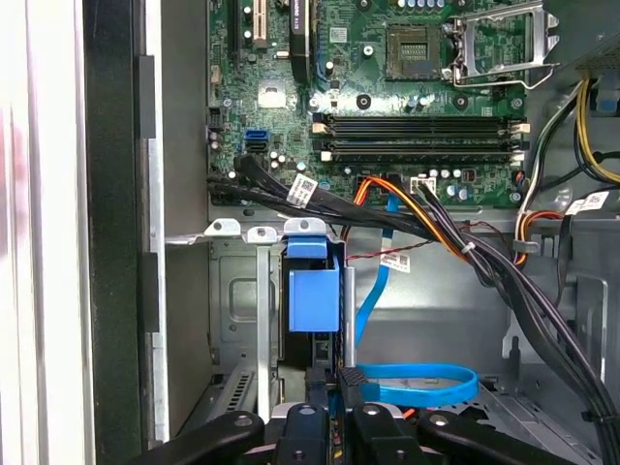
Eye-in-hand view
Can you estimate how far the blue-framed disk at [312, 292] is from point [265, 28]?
21.9 centimeters
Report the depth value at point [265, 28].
28.5 centimeters
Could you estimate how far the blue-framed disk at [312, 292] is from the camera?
16.2 centimeters
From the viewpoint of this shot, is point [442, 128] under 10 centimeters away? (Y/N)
N
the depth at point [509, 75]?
29.2 centimeters
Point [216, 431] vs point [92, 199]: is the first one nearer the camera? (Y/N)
Y
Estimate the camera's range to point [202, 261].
29.6 centimeters
